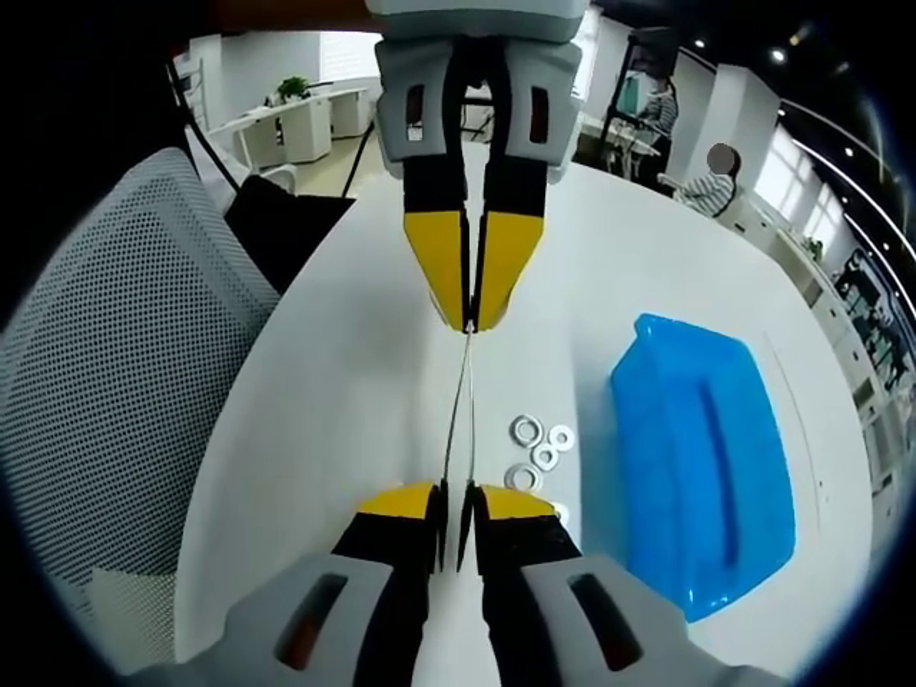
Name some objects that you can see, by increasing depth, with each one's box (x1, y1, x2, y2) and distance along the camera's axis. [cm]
- metal washer: [530, 442, 560, 472]; 15.3 cm
- metal washer: [548, 425, 575, 452]; 16.1 cm
- white desk: [581, 116, 660, 179]; 138.7 cm
- white desk: [209, 89, 368, 172]; 210.4 cm
- white desk: [331, 89, 372, 139]; 270.0 cm

